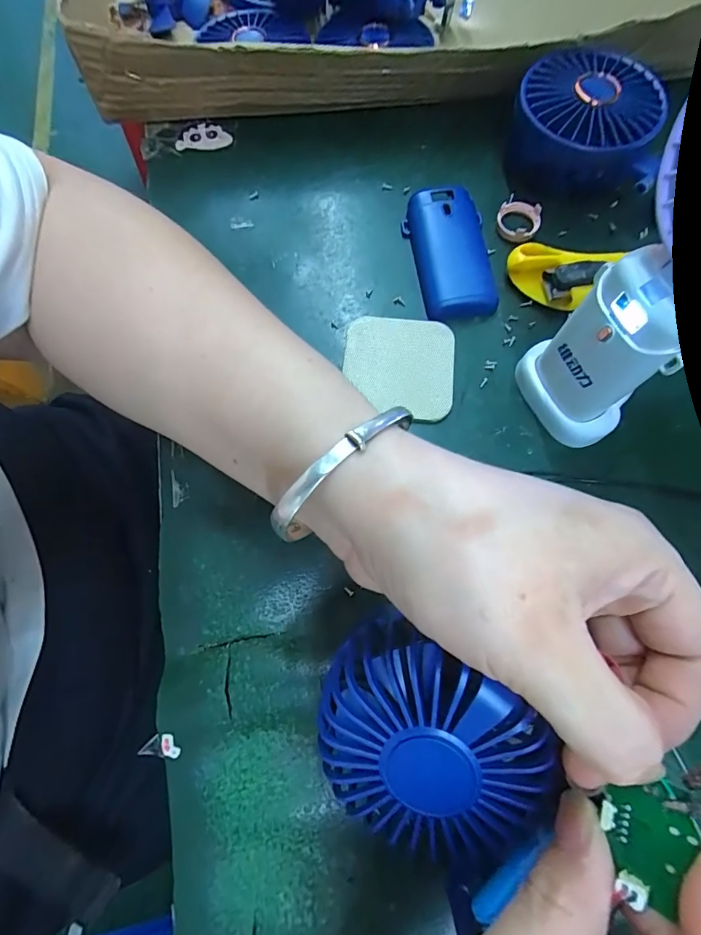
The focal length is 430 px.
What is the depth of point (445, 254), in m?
0.267
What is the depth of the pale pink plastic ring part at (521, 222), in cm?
28.4
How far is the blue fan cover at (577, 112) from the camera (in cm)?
28.0
